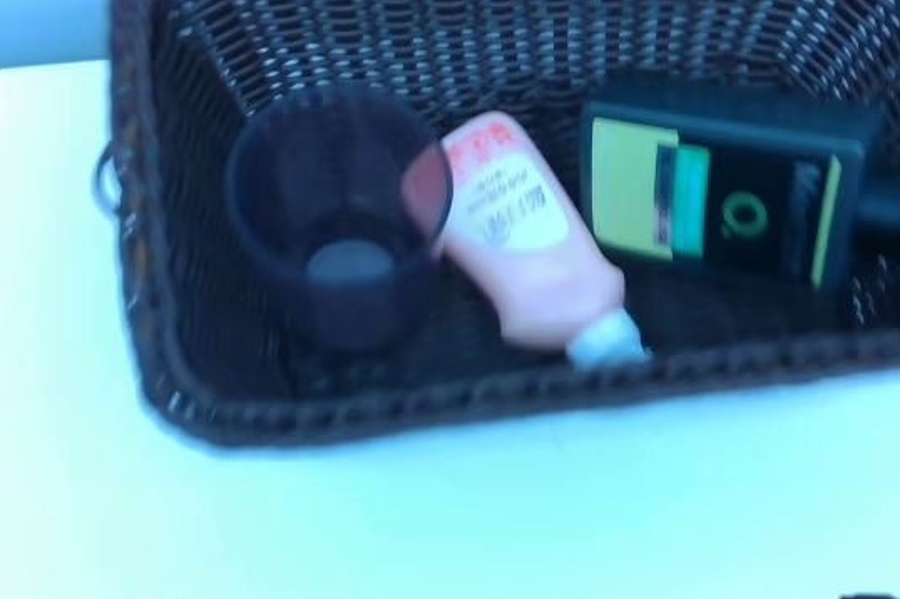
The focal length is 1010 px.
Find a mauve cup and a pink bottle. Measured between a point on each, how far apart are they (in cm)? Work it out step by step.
Mauve cup: at (330, 231), depth ≈ 40.5 cm
Pink bottle: at (526, 250), depth ≈ 36.9 cm
Gap in the image plane ≈ 7.8 cm
Depth gap = 40.5 − 36.9 = 3.6 cm
Distance = √(gap in the image plane² + depth gap²) = √(7.8² + 3.6²) = 8.6 cm
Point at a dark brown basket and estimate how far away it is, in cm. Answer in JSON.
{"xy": [501, 390], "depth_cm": 30.7}
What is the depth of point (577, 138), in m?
0.428
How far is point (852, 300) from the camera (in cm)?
40.9
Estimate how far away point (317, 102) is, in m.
0.365
